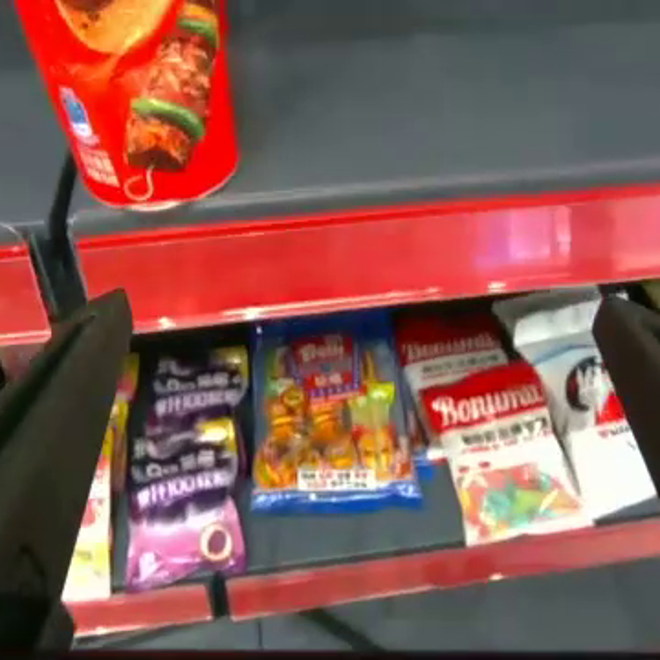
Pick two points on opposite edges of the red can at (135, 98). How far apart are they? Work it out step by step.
True span ≈ 5.9 cm
Endpoints: (55, 106), (229, 90)
Span in pixels = √((229 − 55)² + (106 − 90)²) = 175 px
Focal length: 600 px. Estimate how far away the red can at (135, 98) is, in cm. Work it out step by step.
Depth = focal length × true span ÷ span in pixels = 600 × 5.9 ÷ 175 = 20.2 cm
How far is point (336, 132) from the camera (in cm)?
25.6
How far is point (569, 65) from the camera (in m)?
0.294
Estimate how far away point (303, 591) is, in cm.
54.5
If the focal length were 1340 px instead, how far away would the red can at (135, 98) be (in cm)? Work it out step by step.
Depth = focal length × true span ÷ span in pixels = 1340 × 5.9 ÷ 175 = 45.2 cm
